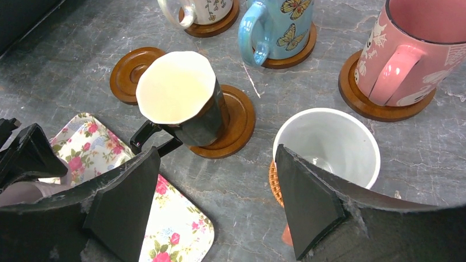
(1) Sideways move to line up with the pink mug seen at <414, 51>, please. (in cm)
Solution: I'd say 16.9 centimetres right.
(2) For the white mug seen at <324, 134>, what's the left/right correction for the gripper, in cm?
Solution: Roughly 10.5 centimetres right for the white mug seen at <324, 134>.
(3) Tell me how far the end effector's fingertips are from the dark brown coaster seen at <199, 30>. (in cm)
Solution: Something like 32.6 centimetres.
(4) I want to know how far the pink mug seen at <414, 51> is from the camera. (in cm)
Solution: It's 21.3 centimetres away.
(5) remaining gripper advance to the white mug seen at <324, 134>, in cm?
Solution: Around 6.6 centimetres to go.
